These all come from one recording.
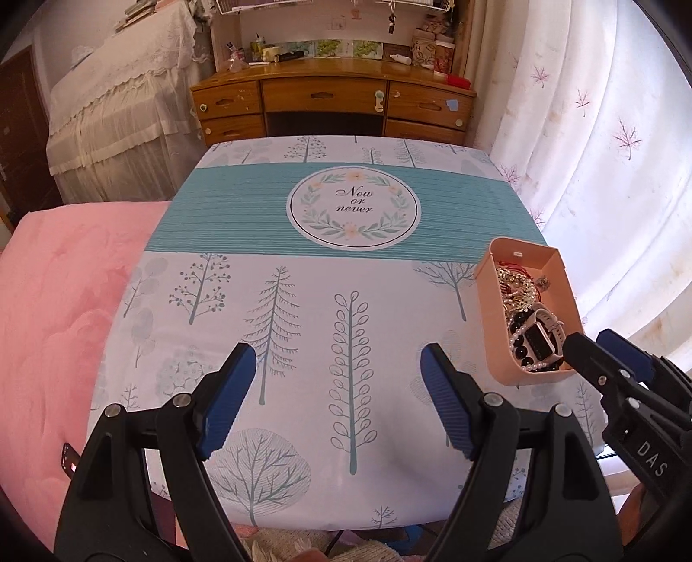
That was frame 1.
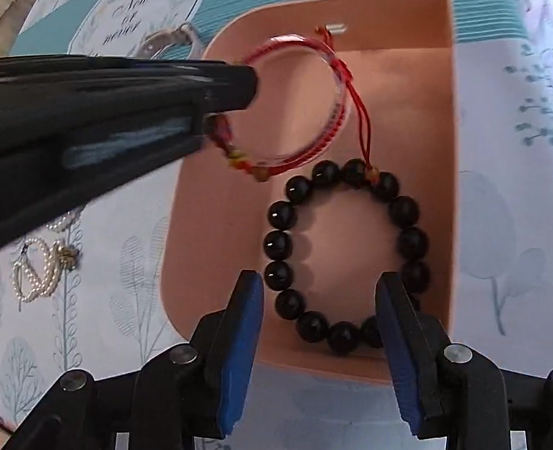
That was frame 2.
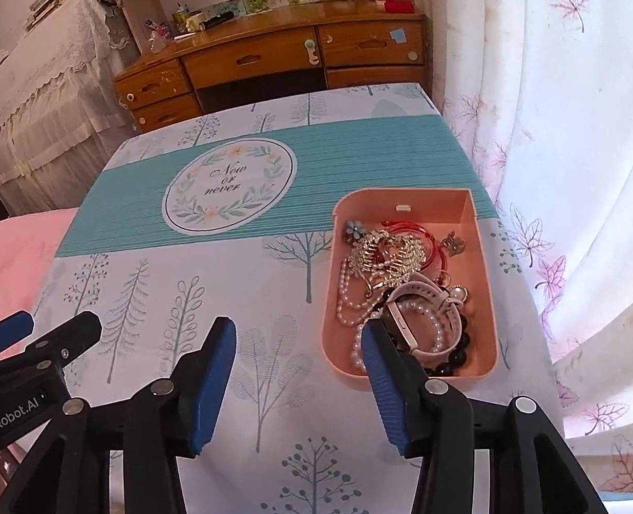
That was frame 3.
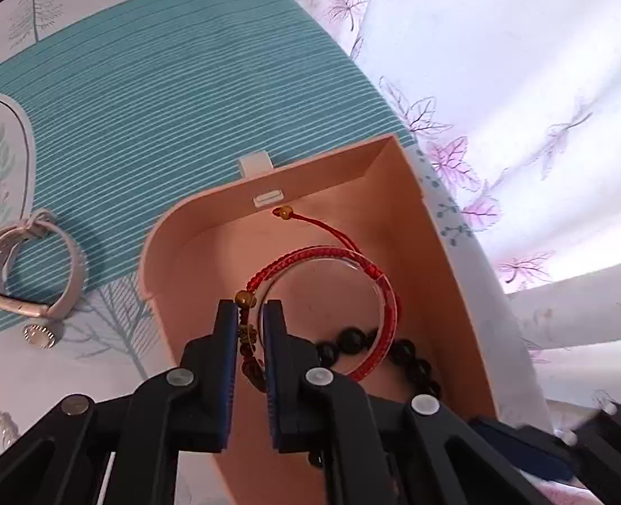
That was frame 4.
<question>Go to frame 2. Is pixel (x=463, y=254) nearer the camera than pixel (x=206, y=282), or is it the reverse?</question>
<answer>pixel (x=463, y=254)</answer>
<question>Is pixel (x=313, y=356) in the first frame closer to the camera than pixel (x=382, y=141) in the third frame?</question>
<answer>yes</answer>
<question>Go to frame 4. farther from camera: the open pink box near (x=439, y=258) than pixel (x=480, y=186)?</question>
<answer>no</answer>
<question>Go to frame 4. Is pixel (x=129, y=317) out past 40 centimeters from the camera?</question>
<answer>no</answer>
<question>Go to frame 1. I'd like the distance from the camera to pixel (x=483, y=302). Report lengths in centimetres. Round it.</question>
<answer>28 centimeters</answer>
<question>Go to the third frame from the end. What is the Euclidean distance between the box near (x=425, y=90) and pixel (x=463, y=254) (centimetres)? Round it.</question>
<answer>9 centimeters</answer>
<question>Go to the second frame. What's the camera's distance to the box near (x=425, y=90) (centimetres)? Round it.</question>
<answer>18 centimeters</answer>
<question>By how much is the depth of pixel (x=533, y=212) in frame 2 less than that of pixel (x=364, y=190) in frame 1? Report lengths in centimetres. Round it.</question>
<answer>27 centimeters</answer>
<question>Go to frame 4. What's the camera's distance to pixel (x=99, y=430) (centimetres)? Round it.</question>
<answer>6 centimeters</answer>
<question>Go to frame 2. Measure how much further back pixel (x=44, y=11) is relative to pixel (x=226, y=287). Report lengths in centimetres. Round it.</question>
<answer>25 centimeters</answer>
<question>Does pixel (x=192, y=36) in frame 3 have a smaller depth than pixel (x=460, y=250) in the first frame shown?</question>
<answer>no</answer>
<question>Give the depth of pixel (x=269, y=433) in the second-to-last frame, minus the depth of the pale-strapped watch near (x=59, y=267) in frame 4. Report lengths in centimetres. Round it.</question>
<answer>6 centimeters</answer>
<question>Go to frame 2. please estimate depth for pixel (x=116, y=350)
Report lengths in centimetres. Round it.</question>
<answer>24 centimeters</answer>
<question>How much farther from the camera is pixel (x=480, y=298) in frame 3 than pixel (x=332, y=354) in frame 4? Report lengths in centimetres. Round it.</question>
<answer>7 centimeters</answer>
